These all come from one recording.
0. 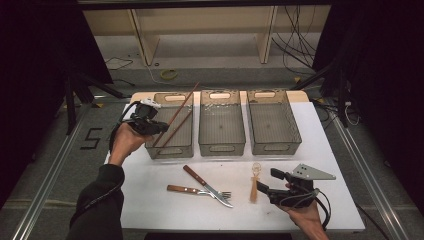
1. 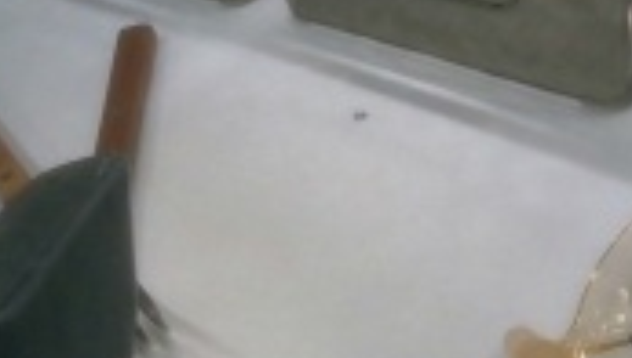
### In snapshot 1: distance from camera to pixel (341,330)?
0.217 m.

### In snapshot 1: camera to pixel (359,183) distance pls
0.254 m.

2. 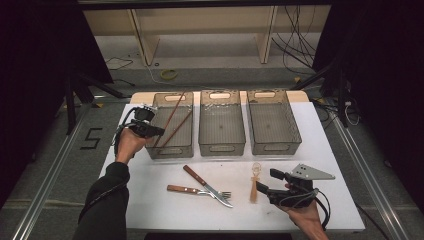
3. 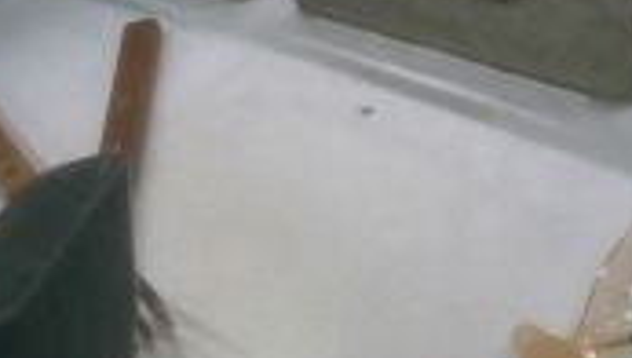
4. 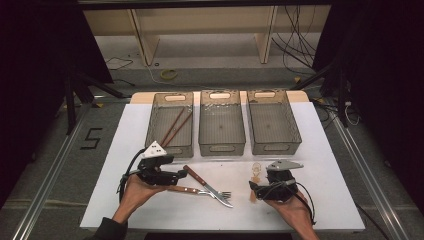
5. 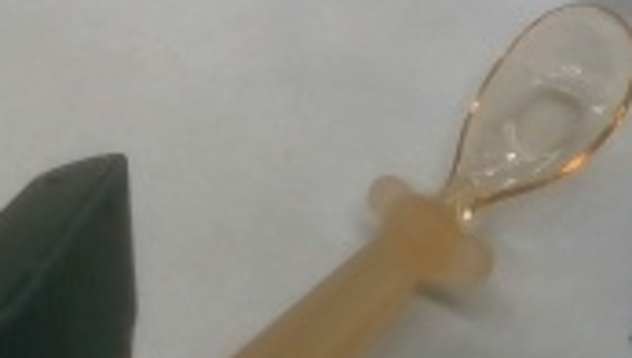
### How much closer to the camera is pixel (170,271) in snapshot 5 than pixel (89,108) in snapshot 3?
0.167 m.

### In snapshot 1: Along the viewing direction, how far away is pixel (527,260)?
0.217 m.

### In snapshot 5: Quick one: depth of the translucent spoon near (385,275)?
0.143 m.

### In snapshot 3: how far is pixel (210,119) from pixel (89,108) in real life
0.059 m.

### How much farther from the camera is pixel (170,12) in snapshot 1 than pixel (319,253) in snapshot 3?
0.127 m.

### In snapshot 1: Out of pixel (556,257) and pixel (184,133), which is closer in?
Pixel (556,257).

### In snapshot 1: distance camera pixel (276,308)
0.227 m.

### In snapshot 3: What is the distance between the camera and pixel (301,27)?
0.324 m.

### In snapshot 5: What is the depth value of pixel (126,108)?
0.172 m.

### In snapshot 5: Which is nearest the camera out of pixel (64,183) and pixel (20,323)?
Pixel (20,323).

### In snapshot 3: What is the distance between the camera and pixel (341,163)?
0.261 m.

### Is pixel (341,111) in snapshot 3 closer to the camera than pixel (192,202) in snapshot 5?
No.

